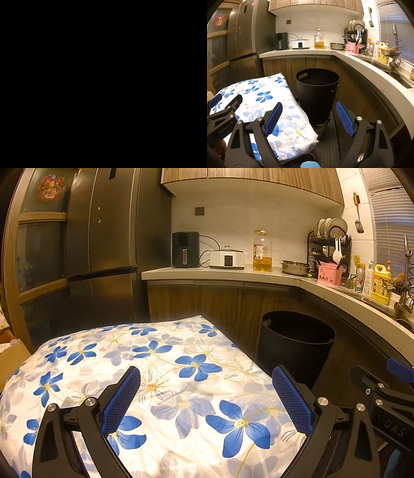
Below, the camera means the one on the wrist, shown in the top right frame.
- farther-by the spot at pixel (316, 146) vs the bin at (318, 90) (cm): 28.7
- the spot at pixel (336, 143)-the spot at pixel (337, 83) closer to camera: spot at pixel (337, 83)
- distance from camera to the spot at pixel (322, 126) (cm): 46.9
- line length the bin at (318, 90) to the spot at pixel (322, 126) (cm): 31.5
- camera depth of the spot at pixel (255, 28) (cm): 64.4
- nearer the camera, the spot at pixel (304, 115) or the spot at pixel (314, 49): spot at pixel (304, 115)
